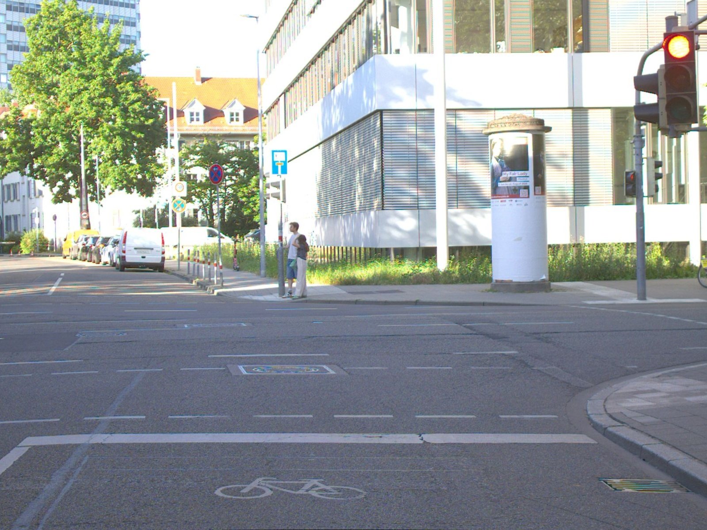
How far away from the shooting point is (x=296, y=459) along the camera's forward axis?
10.6m

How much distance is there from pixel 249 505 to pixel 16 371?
916 cm

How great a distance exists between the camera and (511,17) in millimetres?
52285

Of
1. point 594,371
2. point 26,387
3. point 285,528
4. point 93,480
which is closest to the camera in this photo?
point 285,528

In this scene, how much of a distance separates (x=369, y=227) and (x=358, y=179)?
4390mm

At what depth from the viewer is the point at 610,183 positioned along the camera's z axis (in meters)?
47.9

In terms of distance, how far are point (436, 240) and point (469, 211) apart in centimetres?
139

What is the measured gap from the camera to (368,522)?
8.23 metres

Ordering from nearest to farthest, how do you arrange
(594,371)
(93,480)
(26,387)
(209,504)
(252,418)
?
1. (209,504)
2. (93,480)
3. (252,418)
4. (26,387)
5. (594,371)

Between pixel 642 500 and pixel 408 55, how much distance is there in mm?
38594

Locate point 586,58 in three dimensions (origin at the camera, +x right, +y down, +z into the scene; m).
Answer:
(7.31, -6.45, 47.59)

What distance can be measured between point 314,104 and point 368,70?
711 inches

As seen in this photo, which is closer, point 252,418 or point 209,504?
point 209,504

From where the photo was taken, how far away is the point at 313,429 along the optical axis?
1199cm

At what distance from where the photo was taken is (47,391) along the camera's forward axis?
15.0 m

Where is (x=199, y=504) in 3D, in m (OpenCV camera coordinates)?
(-0.89, 1.37, 8.74)

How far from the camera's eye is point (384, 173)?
49.4 m

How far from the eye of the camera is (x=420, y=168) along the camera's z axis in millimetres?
47171

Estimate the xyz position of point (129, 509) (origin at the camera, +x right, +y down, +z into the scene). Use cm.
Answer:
(-126, 137, 850)

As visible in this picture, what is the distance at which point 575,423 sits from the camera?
1260cm

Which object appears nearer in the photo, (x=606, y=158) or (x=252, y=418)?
(x=252, y=418)

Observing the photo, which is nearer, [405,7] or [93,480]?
[93,480]

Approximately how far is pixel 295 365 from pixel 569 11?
125ft
